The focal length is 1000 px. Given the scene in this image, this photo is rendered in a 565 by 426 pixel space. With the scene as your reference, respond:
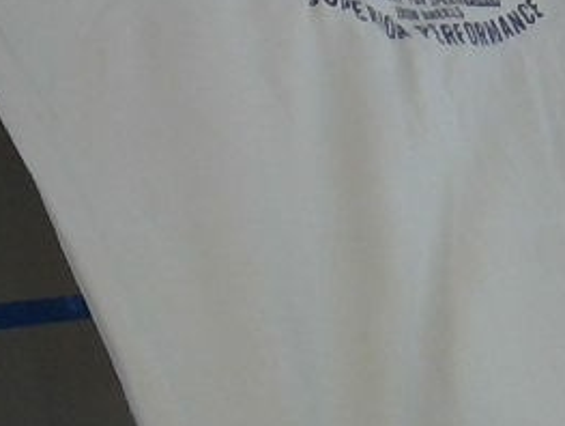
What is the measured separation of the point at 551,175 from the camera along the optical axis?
37.0 centimetres

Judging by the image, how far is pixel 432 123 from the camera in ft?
1.137

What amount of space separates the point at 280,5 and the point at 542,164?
0.378 feet

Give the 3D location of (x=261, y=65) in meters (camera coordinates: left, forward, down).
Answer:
(0.007, 0.310, -0.045)

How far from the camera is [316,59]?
12.84 inches

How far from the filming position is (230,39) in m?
0.308

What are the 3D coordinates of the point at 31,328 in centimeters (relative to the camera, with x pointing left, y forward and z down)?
(9.6, 37.6, 4.4)

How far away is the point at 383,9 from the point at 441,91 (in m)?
0.035

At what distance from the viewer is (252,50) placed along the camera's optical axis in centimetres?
31.1

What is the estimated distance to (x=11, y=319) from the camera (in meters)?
0.374

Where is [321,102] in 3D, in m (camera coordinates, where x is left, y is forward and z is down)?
(-0.012, 0.318, -0.034)

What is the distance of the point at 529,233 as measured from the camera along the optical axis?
0.350 m

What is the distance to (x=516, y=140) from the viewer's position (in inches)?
14.51

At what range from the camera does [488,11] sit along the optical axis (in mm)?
392
